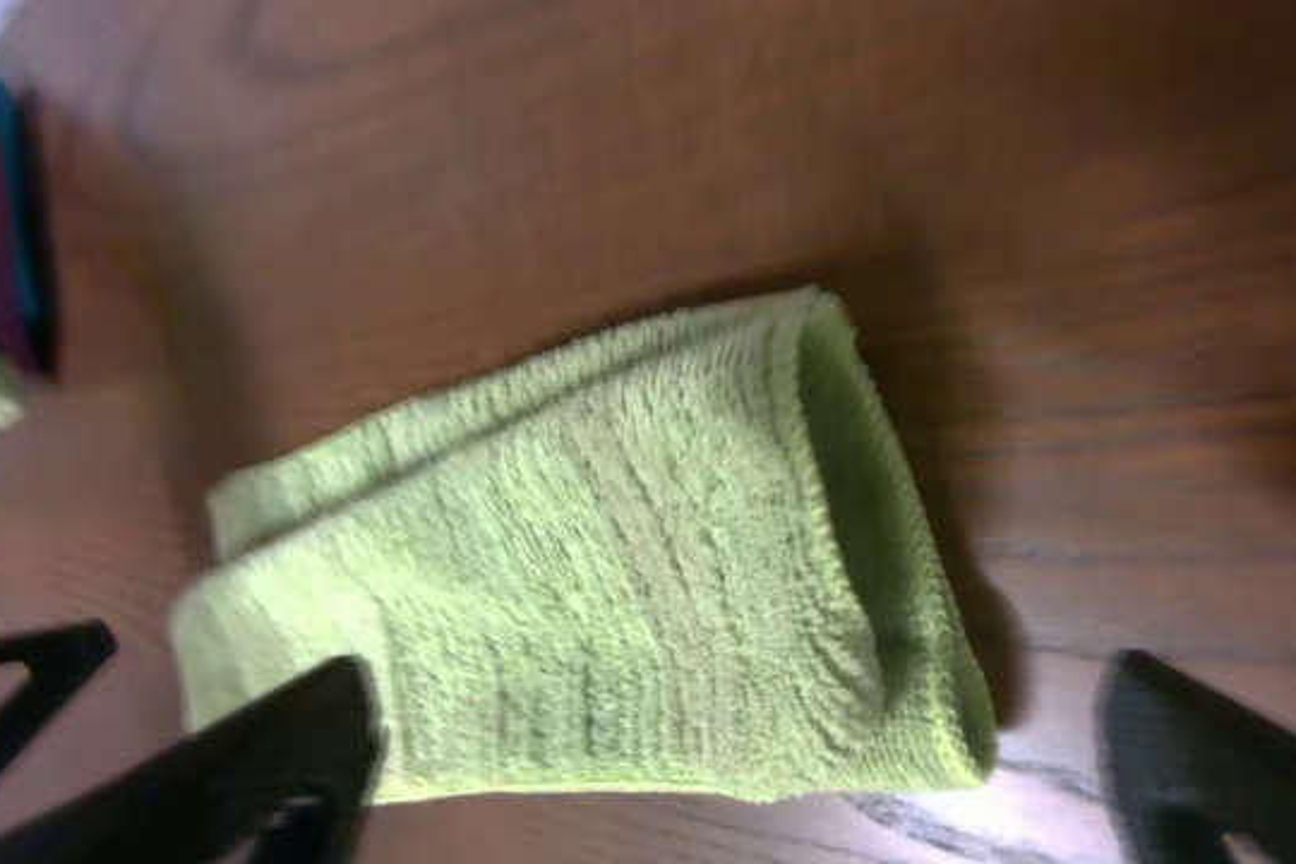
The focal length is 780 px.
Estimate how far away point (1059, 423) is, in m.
0.13
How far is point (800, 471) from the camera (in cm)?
13.6
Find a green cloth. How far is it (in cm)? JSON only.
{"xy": [603, 543], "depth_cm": 17.3}
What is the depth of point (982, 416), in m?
0.14
